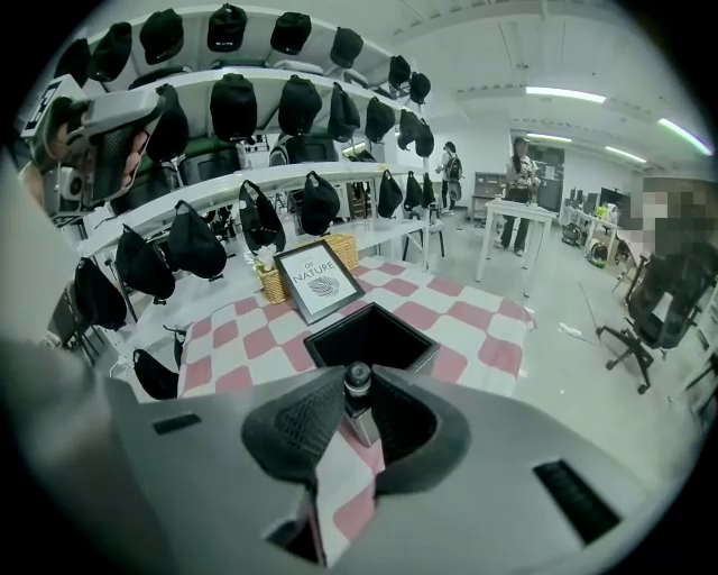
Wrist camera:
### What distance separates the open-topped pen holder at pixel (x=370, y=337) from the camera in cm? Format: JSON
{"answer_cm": 18.9}

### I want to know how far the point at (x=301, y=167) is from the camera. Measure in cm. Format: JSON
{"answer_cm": 55.8}

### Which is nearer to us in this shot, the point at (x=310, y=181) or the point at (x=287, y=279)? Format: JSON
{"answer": "point at (x=287, y=279)"}

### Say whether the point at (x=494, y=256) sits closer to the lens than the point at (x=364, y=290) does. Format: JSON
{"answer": false}

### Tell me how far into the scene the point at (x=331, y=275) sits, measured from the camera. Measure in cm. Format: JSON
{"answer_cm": 40.9}

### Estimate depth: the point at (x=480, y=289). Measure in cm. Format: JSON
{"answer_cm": 140.0}

